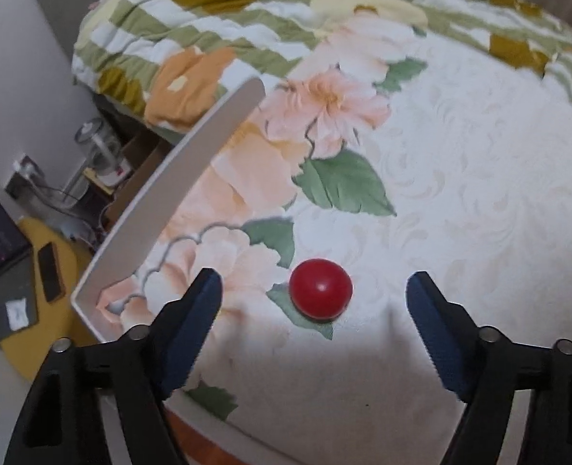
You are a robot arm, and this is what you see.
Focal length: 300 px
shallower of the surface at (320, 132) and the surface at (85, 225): the surface at (320, 132)
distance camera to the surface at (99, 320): 14.5 cm
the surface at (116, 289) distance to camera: 16.4 cm
